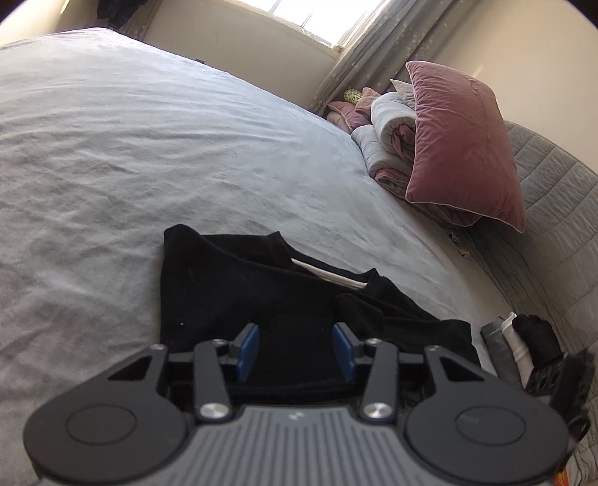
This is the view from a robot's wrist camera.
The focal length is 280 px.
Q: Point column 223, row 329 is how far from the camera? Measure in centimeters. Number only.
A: 18.6
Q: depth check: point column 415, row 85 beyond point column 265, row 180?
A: Yes
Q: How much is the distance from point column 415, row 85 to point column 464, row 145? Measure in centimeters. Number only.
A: 33.6
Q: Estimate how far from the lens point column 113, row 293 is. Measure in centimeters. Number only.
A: 16.8
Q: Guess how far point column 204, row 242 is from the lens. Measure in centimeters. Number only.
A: 22.8
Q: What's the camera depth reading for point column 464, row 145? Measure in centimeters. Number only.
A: 64.8
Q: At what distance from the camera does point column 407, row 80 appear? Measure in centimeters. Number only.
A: 183.0
